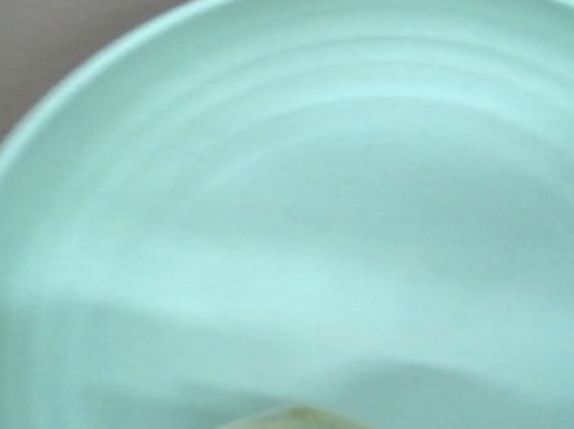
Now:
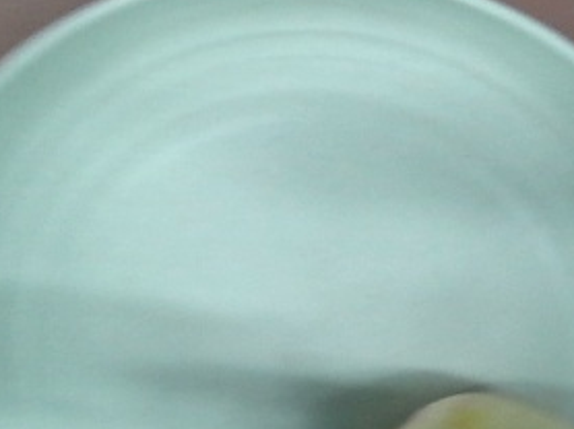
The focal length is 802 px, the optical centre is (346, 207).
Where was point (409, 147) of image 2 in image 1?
[516, 157]
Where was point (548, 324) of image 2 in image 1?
out of view
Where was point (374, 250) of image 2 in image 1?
[470, 259]
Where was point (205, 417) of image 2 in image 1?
out of view
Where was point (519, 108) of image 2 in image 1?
out of view
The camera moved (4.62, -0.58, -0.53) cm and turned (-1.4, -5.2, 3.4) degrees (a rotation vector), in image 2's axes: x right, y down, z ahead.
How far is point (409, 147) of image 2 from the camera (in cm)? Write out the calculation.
Match in image 1: (516, 157)
Lens distortion: small
Corrected for the turn = (516, 157) rotated by (1.4, 5.2, -3.4) degrees = (590, 123)
Parallax in x = 590 - 409 = 181 px
Pixels from centre = 590 - 346 = 244 px
Depth = (focal length * move right - pixels from centre * move ahead) / parallax = (802 * 4.62 - 244 * (-0.53)) / 181 = (3705.24 - (-129.32)) / 181 = 3834.56 / 181 = 21.2 cm
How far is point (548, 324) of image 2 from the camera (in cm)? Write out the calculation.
Match in image 1: out of view, so can't triangulate
Estimated depth ~ 22.3 cm
